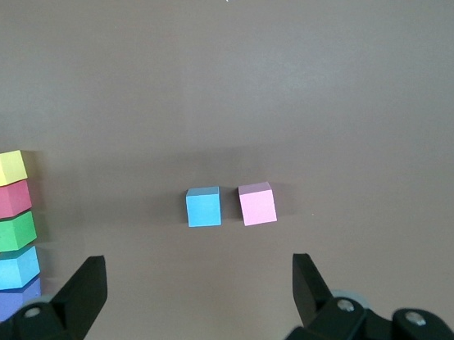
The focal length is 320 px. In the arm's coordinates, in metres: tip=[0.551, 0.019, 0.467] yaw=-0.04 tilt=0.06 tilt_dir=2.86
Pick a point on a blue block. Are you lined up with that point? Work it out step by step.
Blue block: at (203, 201)
Where the gripper would land: (227, 150)
Gap right in the picture ≈ -0.044 m
Gap up in the picture ≈ -0.087 m
Picture right, in the arm's axes = (cos(yaw), sin(yaw)) = (cos(-0.04), sin(-0.04)) = (0.999, -0.040)
Picture up, in the arm's axes = (-sin(yaw), cos(yaw)) = (0.040, 0.999)
Move = gap right × picture right + gap up × picture up = -0.044 × (0.999, -0.040) + (-0.087) × (0.040, 0.999) = (-0.047, -0.085) m
Target = tip + move = (0.551, 0.019) + (-0.047, -0.085) = (0.504, -0.066) m
Length of the move = √((-0.047)² + (-0.085)²) = 0.097 m
Lined up (within 0.02 m)? 0.097 ≥ 0.02, so no
